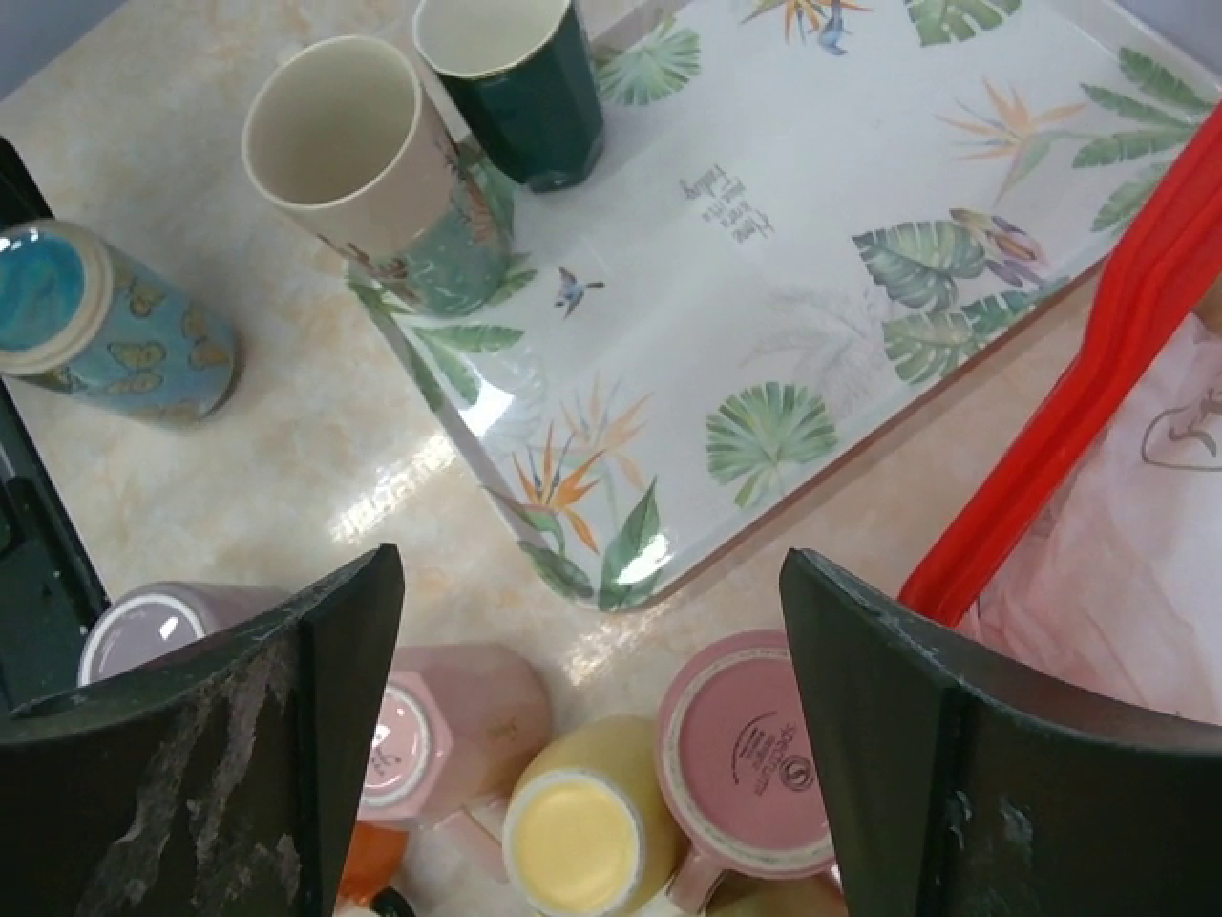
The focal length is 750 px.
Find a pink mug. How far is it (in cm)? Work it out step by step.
Location: (736, 763)
Edges: (701, 652), (752, 876)
Apparent size = sqrt((752 - 701)^2 + (876 - 652)^2) = 230 px
True size: about 7.8 cm
Depth = focal length * true size / apparent size = 750 * 7.8 / 230 = 25.4 cm
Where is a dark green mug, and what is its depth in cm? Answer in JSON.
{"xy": [510, 58], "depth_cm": 37.1}
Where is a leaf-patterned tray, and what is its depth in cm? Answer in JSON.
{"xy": [837, 191], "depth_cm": 43.1}
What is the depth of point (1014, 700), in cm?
7.7
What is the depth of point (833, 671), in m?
0.117
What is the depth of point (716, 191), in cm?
44.5
